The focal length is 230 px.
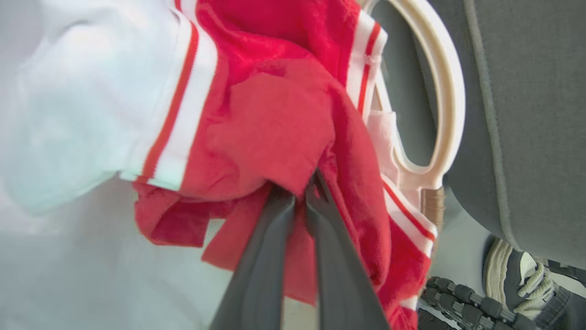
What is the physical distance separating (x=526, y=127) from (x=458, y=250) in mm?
332

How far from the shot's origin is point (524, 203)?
0.762ft

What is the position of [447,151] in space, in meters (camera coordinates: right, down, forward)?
(0.077, -0.003, 0.110)

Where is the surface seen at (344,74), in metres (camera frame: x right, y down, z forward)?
(0.027, -0.043, 0.115)

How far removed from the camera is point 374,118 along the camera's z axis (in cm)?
12.8

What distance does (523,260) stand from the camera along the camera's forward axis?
460 mm

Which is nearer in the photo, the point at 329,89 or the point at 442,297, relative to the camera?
the point at 329,89

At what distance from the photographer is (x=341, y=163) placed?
0.338 ft

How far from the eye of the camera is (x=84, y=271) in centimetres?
12.0

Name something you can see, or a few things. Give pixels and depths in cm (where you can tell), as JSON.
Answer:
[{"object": "red clothing", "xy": [275, 114]}, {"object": "shoe", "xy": [526, 275], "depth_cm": 46.5}]

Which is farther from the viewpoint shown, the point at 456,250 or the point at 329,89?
the point at 456,250

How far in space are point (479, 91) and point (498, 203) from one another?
13.8cm

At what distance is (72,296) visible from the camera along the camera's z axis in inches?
4.56

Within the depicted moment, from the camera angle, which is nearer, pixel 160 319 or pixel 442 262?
pixel 160 319

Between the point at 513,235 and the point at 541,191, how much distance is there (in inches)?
3.27

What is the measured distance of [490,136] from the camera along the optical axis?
0.23 m

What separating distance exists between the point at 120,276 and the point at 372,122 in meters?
0.18

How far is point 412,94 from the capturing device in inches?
12.42
